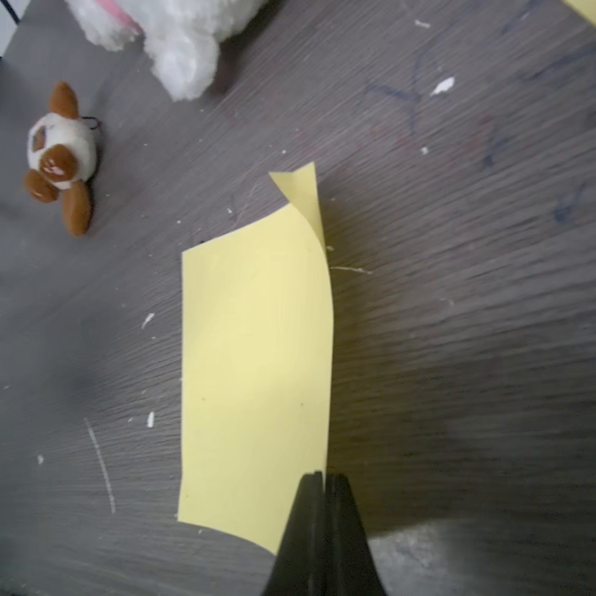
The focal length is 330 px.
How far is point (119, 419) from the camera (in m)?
0.236
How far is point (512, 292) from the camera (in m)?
0.105
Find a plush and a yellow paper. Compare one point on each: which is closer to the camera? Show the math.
Plush: pixel (61, 143), depth ≈ 27.2 cm
Yellow paper: pixel (257, 286), depth ≈ 16.4 cm
Depths: 16.4 < 27.2
Answer: yellow paper
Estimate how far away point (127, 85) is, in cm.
28.1
